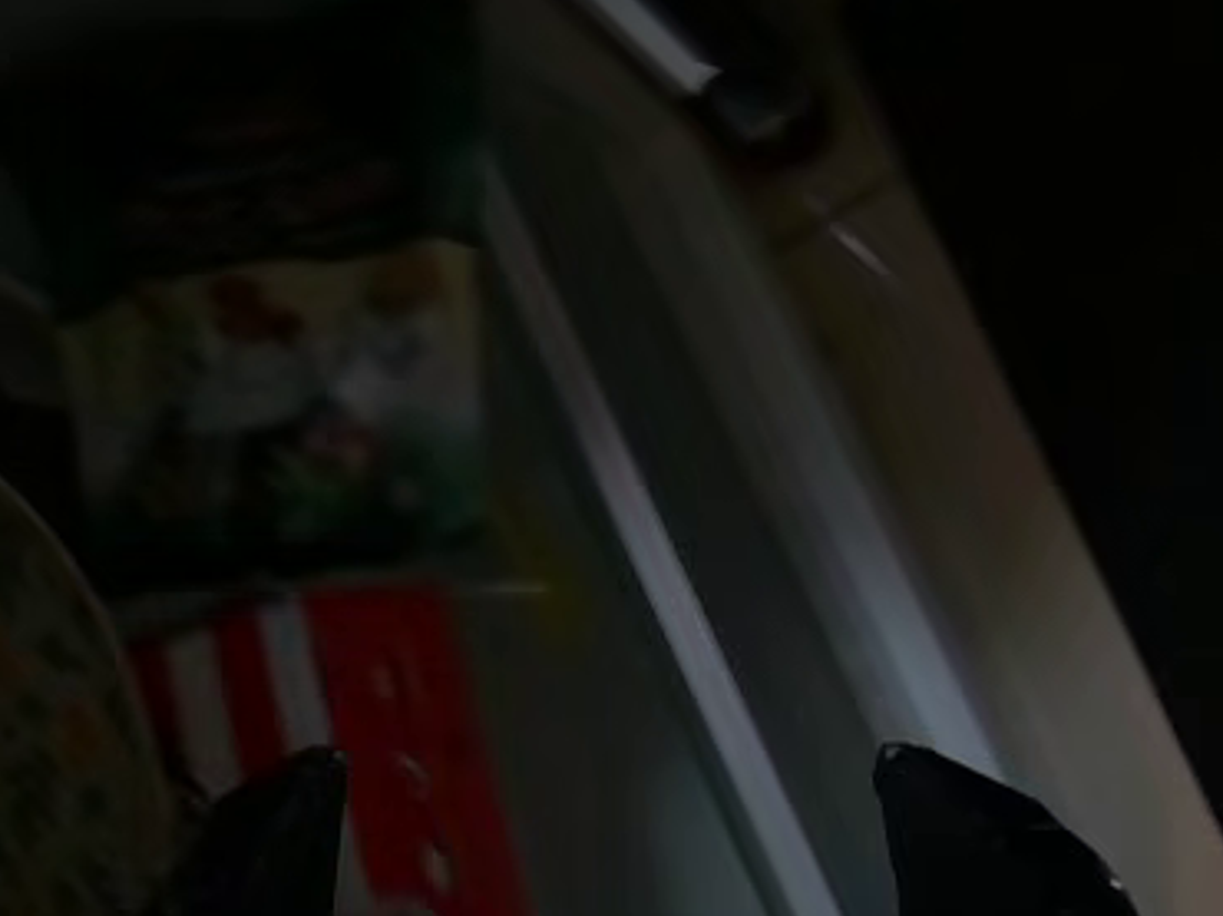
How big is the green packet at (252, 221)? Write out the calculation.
Real span ≈ 15.4 cm
Opposite edges: (215, 24), (318, 569)
Span in the image = √((318 − 215)² + (569 − 24)²) = 555 px
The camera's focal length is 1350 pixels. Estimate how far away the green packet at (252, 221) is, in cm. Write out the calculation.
Depth = focal length × real span ÷ span in the image = 1350 × 15.4 ÷ 555 = 37.5 cm
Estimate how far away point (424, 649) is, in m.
0.366
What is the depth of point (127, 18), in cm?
36.2
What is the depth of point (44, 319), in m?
0.377
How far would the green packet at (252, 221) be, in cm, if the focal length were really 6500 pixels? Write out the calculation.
Depth = focal length × real span ÷ span in the image = 6500 × 15.4 ÷ 555 = 180.4 cm
